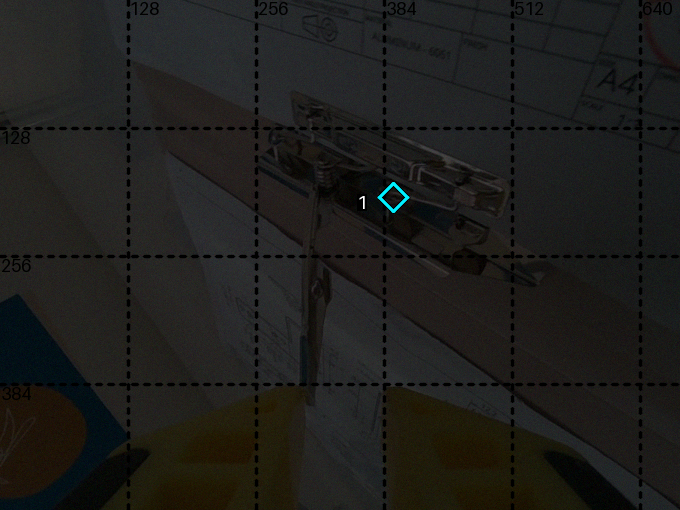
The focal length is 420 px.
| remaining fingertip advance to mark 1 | 2 inches |
